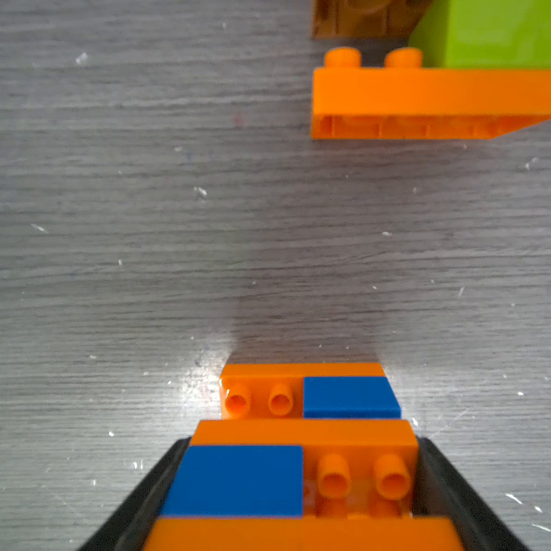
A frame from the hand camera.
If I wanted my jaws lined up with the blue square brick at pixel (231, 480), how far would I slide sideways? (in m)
0.020 m left
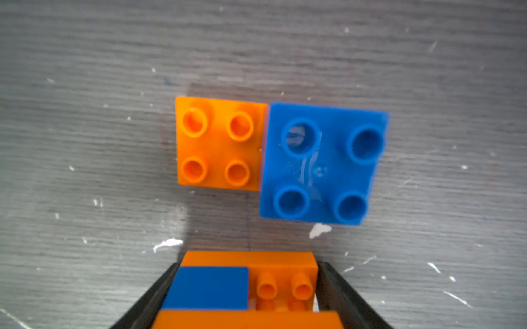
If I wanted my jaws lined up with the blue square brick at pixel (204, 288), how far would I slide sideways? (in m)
0.021 m left
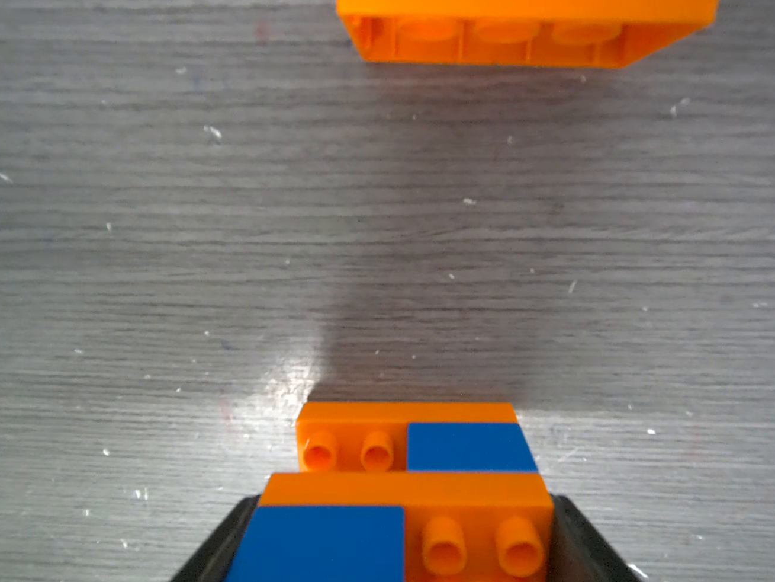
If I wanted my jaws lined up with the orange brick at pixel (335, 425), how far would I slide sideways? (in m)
0.023 m left
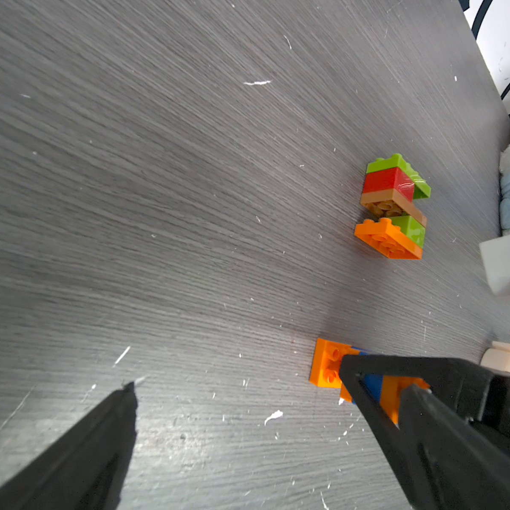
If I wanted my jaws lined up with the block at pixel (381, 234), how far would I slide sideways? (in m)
0.101 m right
